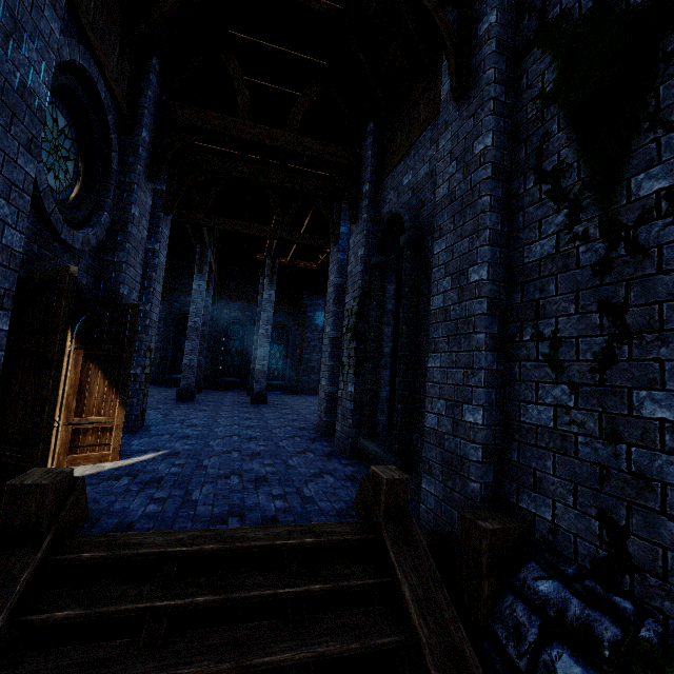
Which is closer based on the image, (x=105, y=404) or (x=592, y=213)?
(x=592, y=213)

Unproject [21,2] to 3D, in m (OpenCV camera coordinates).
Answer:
(-2.69, -2.85, 2.88)

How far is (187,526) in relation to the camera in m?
3.62

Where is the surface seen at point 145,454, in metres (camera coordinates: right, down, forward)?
(-3.47, 2.13, 6.12)

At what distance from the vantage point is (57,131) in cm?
462

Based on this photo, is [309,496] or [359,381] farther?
[359,381]

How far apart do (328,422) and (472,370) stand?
601 cm

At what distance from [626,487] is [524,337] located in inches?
55.6

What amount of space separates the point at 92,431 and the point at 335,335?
5.65m

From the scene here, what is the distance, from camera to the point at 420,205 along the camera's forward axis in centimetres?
558

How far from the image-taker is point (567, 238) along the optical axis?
9.66 feet

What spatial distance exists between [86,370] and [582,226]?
6676 mm

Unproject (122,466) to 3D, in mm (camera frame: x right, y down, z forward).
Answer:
(-3428, 2064, 5391)

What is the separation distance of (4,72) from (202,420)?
8.64 metres

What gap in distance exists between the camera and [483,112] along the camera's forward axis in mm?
3773

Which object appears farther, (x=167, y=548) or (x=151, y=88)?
(x=151, y=88)

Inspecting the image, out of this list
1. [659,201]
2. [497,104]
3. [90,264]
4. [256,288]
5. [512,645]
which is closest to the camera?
[659,201]

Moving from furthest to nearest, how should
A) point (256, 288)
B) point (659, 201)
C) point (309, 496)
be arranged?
1. point (256, 288)
2. point (309, 496)
3. point (659, 201)

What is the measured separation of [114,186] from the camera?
583 cm

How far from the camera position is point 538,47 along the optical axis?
137 inches

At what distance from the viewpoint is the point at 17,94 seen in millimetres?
2938

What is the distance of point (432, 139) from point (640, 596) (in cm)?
586

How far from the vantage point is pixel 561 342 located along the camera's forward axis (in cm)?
289
